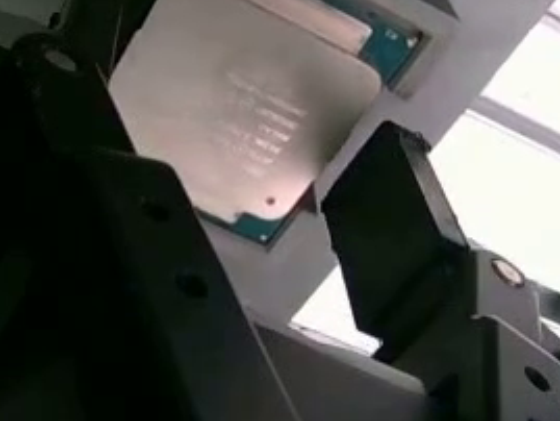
What distance is the surface at [244, 242] from the camera at? (Unit: centimetres)
17 cm
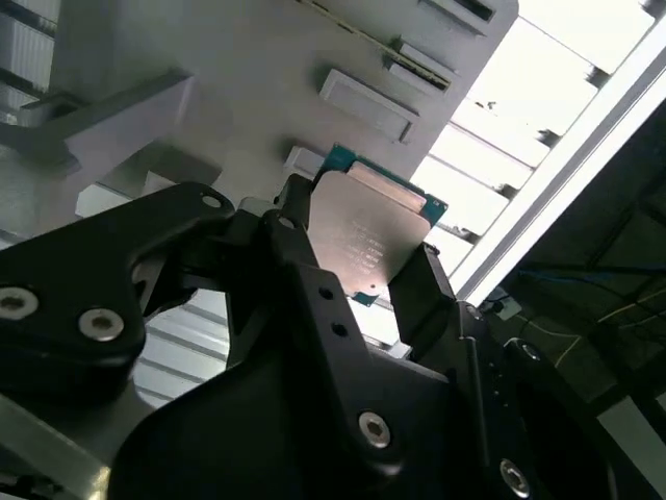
What distance is the cpu at [366, 232] from the camera at? (Unit: centimetres)
14 cm
